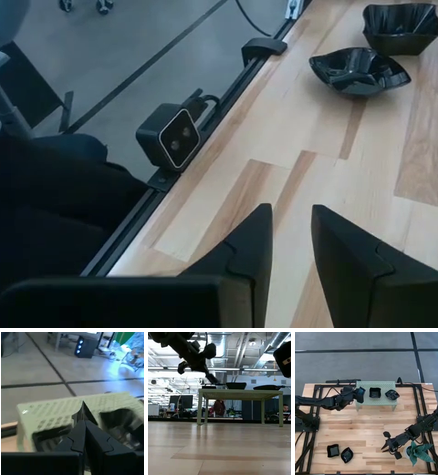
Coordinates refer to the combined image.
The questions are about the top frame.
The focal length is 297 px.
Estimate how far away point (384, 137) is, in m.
0.28
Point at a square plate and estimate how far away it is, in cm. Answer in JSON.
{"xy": [401, 25], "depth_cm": 38.1}
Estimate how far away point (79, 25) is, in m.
2.81
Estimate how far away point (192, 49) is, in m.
2.22
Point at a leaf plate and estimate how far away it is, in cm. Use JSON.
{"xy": [360, 70], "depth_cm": 33.1}
